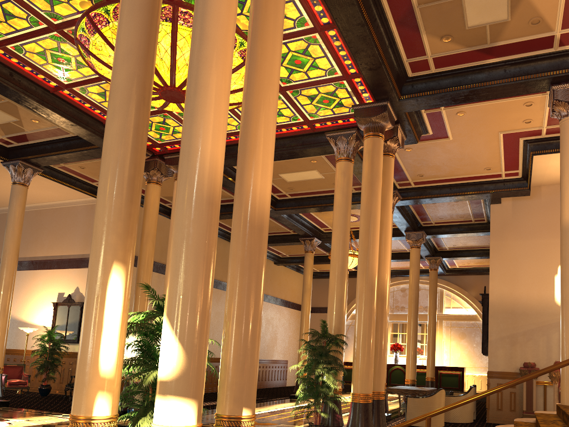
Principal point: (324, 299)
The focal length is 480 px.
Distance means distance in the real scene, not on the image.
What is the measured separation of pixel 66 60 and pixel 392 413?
11274 millimetres

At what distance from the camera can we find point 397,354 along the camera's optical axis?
2226cm

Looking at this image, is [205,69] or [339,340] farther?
[339,340]

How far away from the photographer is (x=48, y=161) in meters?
11.7

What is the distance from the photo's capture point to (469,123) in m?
9.58

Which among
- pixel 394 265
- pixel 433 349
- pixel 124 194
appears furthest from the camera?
pixel 394 265

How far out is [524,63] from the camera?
24.6 ft

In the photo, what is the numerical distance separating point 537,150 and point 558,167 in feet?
6.52

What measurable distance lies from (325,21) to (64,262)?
12609 millimetres

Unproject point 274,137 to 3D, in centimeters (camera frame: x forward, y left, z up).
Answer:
(469, 49, 158)

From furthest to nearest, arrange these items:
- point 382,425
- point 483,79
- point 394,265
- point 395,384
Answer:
point 394,265 > point 395,384 > point 382,425 > point 483,79

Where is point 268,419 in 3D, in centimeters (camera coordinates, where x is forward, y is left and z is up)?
(1128, 123, -280)

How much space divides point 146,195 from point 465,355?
17506 millimetres

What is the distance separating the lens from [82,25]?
698 centimetres

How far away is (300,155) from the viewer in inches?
422

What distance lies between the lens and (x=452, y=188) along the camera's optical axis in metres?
12.8

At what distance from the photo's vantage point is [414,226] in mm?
16221

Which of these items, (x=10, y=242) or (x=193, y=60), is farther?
(x=10, y=242)

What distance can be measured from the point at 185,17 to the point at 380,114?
3.41 m

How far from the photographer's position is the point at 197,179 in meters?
3.70

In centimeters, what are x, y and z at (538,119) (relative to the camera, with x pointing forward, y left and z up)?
(931, -412, 346)

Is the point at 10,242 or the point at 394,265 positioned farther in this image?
the point at 394,265

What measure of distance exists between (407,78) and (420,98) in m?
0.40
